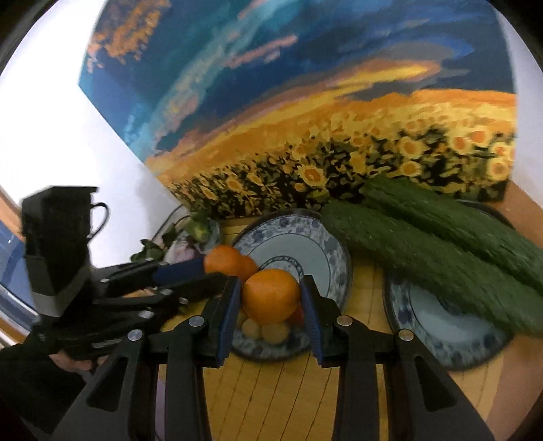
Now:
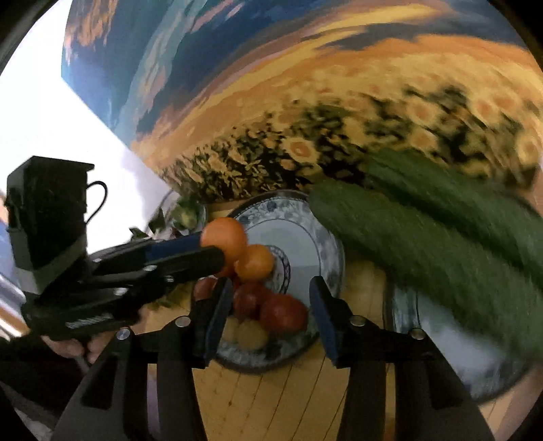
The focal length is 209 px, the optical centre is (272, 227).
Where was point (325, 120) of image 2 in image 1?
[335, 153]
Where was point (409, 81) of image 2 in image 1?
[403, 125]
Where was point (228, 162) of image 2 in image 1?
[245, 183]
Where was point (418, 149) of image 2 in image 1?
[406, 175]
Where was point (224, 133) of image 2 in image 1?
[246, 158]
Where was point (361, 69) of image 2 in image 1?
[367, 116]
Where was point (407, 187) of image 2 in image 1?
[398, 206]
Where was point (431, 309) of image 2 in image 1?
[420, 295]
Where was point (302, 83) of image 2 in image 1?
[320, 123]
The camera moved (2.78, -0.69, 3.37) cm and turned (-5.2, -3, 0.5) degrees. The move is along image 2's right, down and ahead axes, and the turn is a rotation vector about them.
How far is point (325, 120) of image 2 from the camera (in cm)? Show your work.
In image 1: (335, 153)
Lens distortion: too large to triangulate
Depth by eye: about 13.1 cm
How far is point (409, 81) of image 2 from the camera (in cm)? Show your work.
In image 1: (403, 125)
Lens distortion: too large to triangulate
Depth by eye: about 7.8 cm
